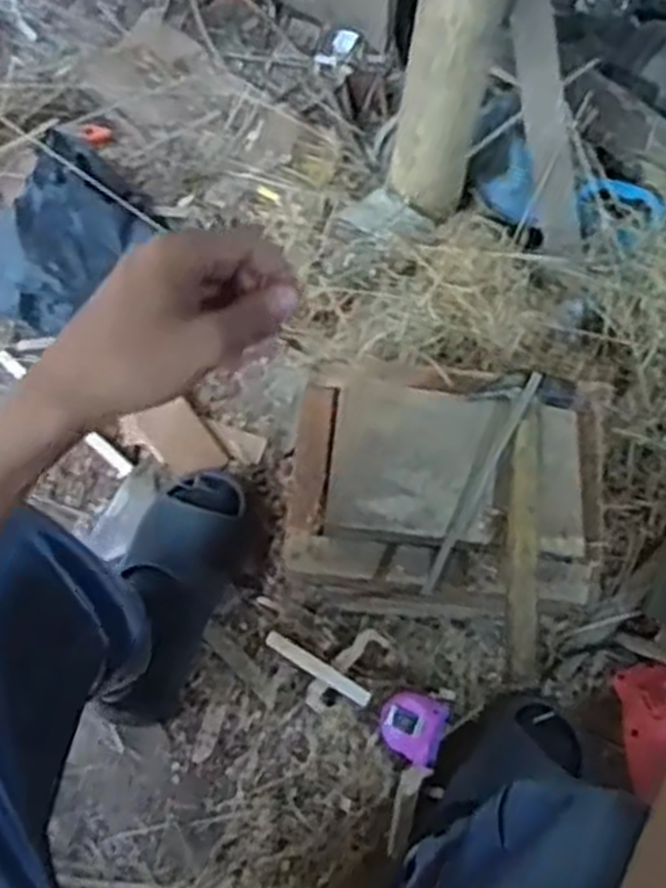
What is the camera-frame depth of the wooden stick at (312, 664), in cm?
88.5
